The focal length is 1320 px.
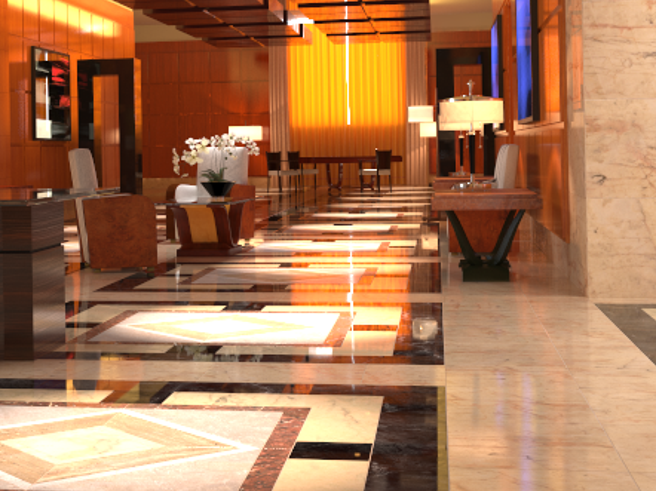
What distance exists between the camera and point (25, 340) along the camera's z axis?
5.84 metres

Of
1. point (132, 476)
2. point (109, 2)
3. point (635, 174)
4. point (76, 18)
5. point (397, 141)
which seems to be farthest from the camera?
point (397, 141)

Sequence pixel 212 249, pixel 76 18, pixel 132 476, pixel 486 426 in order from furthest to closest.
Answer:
pixel 76 18, pixel 212 249, pixel 486 426, pixel 132 476

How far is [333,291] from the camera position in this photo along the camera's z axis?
8675 mm

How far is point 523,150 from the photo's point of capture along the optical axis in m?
13.2

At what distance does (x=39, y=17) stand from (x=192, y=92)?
13136mm

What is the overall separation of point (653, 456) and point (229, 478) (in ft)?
4.21

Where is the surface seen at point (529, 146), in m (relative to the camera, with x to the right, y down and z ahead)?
(1.84, -0.93, 12.38)

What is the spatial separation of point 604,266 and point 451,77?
13.2m

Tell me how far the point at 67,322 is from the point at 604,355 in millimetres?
2862

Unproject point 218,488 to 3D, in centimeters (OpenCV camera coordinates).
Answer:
(-30, 67, 368)

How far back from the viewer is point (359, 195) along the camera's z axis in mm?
26208

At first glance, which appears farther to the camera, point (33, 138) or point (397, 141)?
point (397, 141)

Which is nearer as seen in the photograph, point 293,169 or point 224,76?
point 293,169

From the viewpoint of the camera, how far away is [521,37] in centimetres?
1223

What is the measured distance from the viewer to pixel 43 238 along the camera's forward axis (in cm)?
599

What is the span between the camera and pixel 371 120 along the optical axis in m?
32.7

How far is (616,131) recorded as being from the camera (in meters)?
8.17

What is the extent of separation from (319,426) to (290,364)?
1288 millimetres

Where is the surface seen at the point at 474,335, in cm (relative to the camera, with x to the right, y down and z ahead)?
(71, 44, 664)

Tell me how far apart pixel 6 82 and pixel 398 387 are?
1394 centimetres

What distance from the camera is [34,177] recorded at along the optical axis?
19.8m

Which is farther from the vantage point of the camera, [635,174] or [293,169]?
[293,169]
